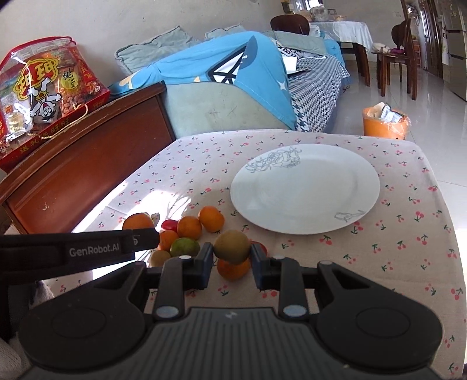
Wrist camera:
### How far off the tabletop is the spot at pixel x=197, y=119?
46 mm

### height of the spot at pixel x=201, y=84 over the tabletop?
132 mm

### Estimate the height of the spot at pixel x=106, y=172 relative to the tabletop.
43 mm

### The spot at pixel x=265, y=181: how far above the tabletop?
0 mm

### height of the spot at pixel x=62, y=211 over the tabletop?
44 mm

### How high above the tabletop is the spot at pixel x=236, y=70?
150 mm

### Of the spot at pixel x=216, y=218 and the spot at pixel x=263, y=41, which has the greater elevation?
the spot at pixel x=263, y=41

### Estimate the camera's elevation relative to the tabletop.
185 mm

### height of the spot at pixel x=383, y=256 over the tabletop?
0 mm

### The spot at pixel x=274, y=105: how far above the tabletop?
64 mm

